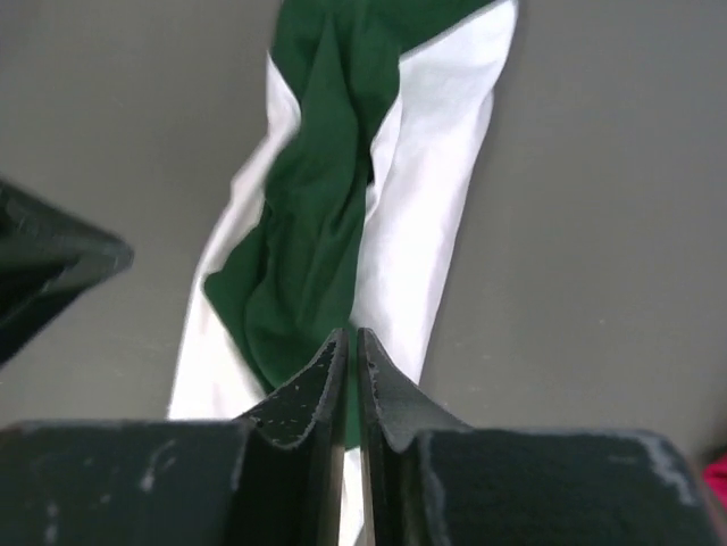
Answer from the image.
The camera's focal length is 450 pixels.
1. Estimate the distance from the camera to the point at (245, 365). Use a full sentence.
The camera is separated from the point at (245, 365) by 309 mm.
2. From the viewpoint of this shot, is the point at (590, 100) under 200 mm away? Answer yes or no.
No
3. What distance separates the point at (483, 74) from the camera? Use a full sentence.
The photo places the point at (483, 74) at a depth of 294 mm.
